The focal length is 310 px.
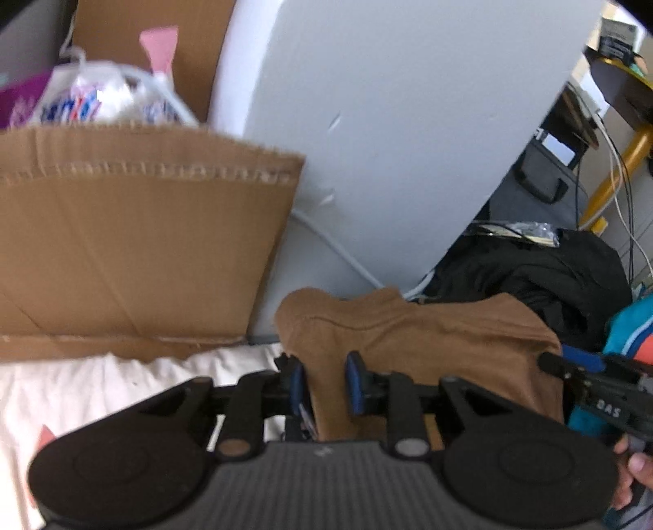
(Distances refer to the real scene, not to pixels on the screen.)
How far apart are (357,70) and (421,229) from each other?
0.569ft

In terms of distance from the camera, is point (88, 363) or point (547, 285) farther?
point (547, 285)

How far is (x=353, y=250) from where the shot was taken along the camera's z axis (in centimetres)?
27.1

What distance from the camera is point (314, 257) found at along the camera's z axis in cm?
25.9

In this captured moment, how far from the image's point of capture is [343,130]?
17.7 centimetres

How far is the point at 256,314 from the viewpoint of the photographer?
0.275m

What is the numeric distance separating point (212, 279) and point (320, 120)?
0.129m

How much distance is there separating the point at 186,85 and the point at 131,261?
13.63 inches

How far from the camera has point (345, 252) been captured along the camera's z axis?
26.8cm

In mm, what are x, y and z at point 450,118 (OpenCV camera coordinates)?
(96, -129, 188)

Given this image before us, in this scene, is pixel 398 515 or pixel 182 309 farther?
pixel 182 309

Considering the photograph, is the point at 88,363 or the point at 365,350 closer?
the point at 365,350

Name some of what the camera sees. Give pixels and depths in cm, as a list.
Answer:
- white sheet (82,391): 19.4 cm
- brown garment (429,338): 20.9 cm

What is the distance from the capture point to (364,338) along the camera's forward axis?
0.190 meters

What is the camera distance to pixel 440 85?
164mm

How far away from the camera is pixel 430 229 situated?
0.287 meters

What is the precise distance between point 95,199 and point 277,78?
11.9 cm

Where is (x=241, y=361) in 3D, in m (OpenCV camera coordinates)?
(-0.078, 0.070, 0.271)
